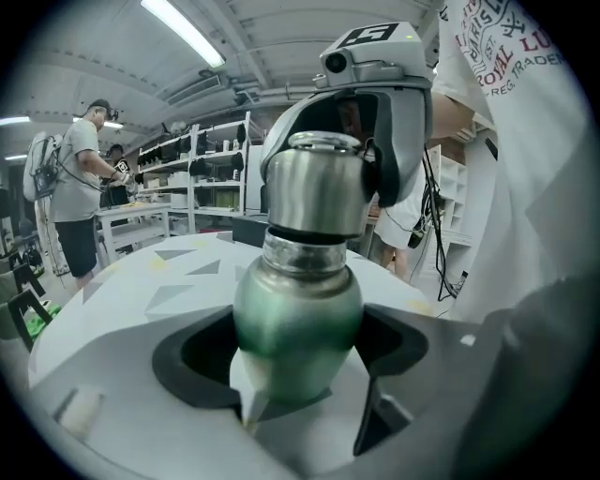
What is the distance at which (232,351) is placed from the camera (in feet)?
0.286

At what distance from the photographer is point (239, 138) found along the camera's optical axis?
1.513m

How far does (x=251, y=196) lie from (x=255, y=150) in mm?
595

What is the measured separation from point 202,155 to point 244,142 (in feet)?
2.336

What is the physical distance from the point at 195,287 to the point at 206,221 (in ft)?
9.099

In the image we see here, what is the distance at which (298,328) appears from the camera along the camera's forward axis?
0.230 ft

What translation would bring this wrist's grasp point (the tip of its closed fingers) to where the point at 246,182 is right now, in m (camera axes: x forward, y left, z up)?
(1.629, 0.640, 0.778)

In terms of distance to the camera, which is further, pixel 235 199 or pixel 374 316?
pixel 235 199

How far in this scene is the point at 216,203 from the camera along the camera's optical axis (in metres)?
2.126

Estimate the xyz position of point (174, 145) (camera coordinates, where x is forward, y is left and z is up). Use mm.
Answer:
(1694, 2011, 1546)

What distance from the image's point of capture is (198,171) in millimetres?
1771

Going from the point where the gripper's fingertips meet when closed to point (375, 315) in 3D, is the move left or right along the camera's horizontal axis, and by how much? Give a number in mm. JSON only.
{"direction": "right", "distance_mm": 48}

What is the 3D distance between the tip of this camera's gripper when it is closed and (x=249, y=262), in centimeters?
19.3

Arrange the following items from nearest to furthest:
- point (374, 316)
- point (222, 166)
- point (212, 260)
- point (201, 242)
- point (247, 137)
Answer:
point (374, 316), point (212, 260), point (201, 242), point (247, 137), point (222, 166)

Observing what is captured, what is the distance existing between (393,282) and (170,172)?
3.543 meters

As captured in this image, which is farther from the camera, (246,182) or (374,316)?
(246,182)

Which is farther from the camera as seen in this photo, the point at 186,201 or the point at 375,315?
the point at 186,201

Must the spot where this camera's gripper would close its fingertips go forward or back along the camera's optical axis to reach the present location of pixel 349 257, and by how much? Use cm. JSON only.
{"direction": "forward", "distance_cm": 24.1}

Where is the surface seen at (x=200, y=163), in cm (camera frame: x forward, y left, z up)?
(171.4, 138.2, 108.7)

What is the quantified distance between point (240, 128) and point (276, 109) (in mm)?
1017

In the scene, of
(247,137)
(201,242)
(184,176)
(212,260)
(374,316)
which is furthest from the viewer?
(184,176)

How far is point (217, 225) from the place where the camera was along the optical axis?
8.211 feet

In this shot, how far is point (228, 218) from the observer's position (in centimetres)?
245.1

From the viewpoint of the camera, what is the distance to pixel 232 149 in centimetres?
169.8

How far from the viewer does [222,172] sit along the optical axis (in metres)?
2.284

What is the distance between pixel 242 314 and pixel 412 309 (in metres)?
0.238

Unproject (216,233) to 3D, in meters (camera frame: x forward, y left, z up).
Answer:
(0.434, 0.259, 0.011)
